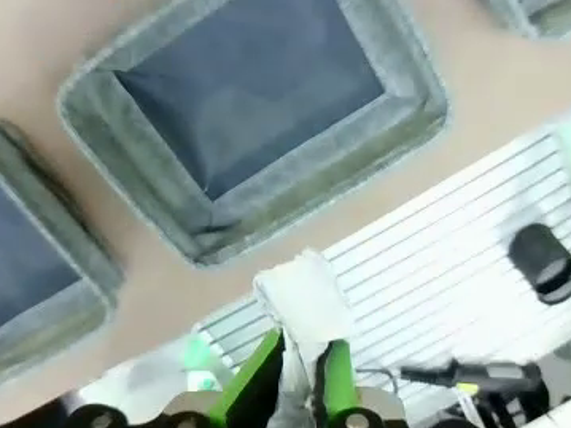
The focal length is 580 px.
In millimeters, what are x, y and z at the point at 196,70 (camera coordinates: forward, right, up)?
(516, -81, 131)

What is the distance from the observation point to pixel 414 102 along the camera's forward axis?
539 mm

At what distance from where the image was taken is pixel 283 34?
508mm

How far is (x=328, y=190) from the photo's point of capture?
53.3 centimetres

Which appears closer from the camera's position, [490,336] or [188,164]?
[188,164]

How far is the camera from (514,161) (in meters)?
0.76

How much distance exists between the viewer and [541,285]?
2.528 feet

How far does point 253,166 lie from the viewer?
0.57 m

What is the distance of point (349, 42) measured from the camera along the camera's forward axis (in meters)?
0.52

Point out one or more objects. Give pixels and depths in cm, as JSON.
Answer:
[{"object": "crumpled white paper ball", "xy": [296, 293], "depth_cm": 15.2}]

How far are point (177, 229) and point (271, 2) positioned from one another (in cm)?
22.7

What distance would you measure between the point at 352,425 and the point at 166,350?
77.9cm

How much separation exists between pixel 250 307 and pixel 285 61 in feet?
1.36

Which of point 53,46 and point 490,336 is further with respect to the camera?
point 490,336

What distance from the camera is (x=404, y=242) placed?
0.81 meters

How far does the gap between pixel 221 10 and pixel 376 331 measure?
56.7 centimetres

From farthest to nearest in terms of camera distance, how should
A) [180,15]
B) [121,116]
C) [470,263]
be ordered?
[470,263]
[121,116]
[180,15]

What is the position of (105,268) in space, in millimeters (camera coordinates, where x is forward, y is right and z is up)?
(559, -180, -55)
